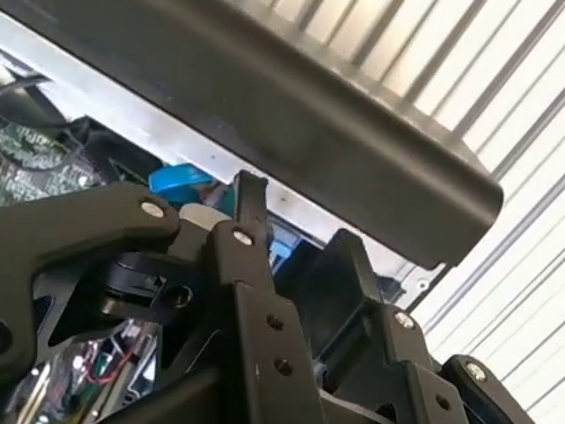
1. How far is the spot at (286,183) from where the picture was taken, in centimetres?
Approximately 18.7 cm
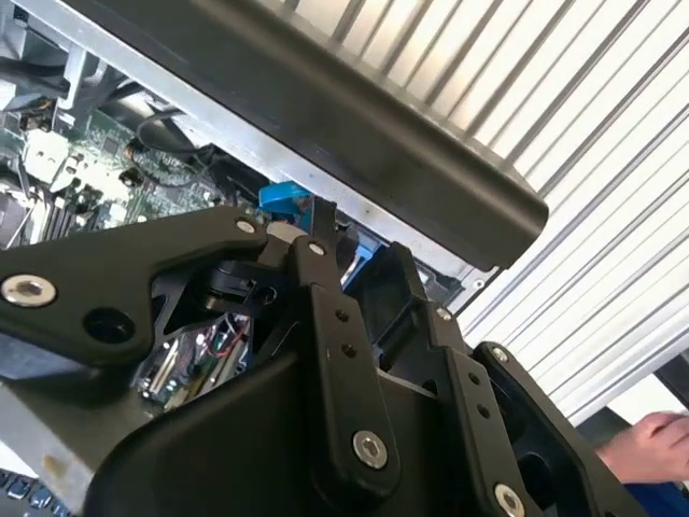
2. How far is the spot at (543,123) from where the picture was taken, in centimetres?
Approximately 31.1 cm
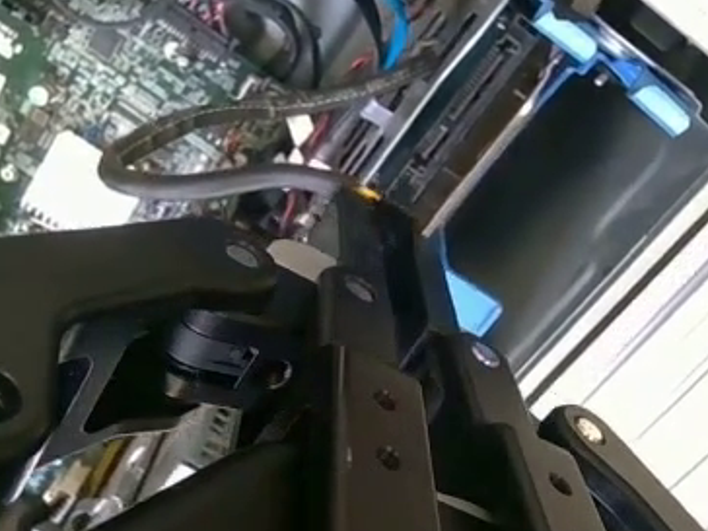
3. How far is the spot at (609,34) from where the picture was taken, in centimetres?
Approximately 19.5 cm
